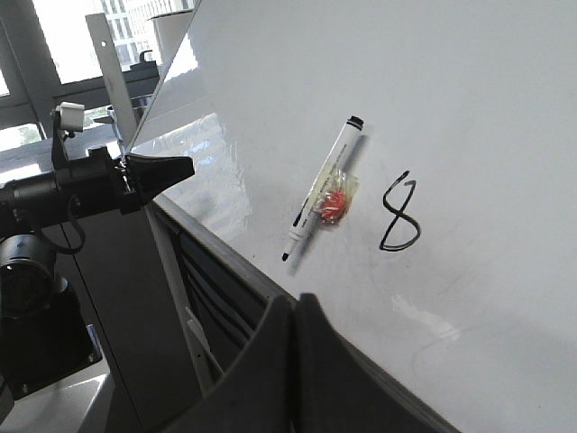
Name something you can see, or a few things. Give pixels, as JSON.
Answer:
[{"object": "grey stand", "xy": [172, 271]}]

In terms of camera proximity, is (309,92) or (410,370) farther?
(309,92)

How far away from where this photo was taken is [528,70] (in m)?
0.288

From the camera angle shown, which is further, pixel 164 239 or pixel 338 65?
pixel 164 239

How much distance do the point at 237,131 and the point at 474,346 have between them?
0.426 metres

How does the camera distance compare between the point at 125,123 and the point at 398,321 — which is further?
the point at 125,123

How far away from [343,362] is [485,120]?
0.268m

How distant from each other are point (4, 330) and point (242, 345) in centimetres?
25.4

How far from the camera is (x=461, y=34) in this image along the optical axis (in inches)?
13.45

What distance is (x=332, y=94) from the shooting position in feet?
1.487

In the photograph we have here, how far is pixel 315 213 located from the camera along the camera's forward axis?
0.402 m

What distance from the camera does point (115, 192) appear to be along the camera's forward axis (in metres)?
0.466

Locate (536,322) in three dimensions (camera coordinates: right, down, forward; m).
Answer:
(0.130, 0.061, 0.237)

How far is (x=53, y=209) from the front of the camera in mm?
456

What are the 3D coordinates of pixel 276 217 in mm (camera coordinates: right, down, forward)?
(-17, 11, 461)

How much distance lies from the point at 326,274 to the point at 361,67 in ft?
0.666

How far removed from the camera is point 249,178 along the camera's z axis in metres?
0.534

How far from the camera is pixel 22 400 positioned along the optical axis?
0.497 meters
